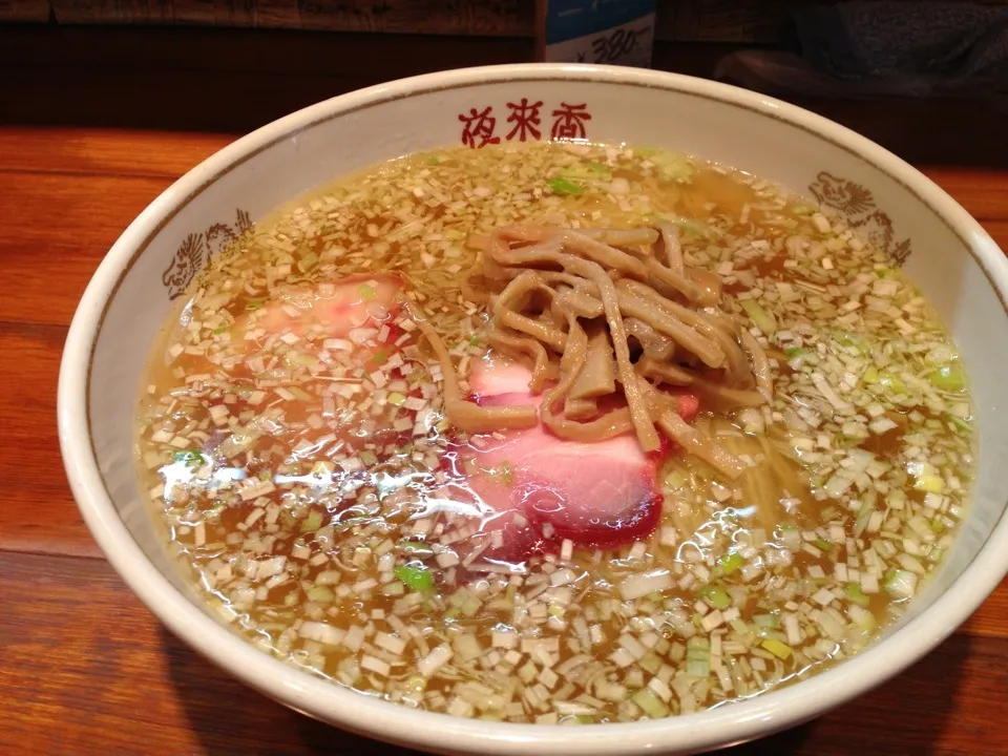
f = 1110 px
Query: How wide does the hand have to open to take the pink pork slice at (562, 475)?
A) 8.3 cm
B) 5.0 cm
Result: B) 5.0 cm
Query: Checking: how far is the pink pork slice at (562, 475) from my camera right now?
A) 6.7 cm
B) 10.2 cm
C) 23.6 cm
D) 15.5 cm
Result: C) 23.6 cm
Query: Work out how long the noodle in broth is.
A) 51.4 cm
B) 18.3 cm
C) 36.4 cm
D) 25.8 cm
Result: B) 18.3 cm
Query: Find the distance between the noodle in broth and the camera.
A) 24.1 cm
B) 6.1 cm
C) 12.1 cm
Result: A) 24.1 cm
